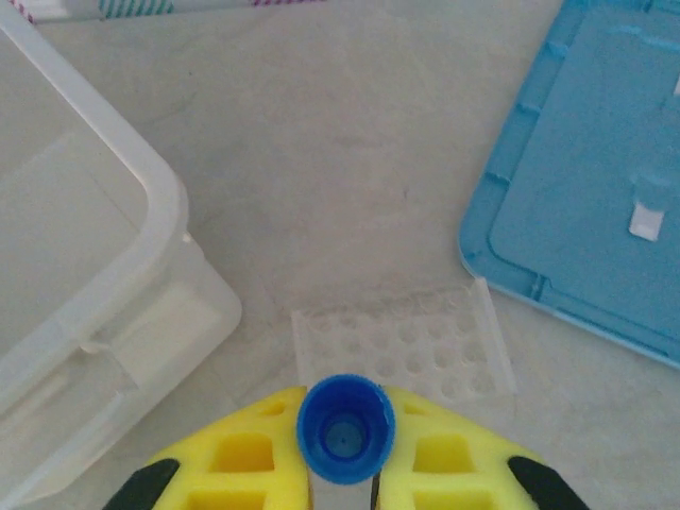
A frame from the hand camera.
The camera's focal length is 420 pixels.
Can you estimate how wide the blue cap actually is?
16 mm
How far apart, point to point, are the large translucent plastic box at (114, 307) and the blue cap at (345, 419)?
115 mm
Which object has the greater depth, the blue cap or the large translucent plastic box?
the large translucent plastic box
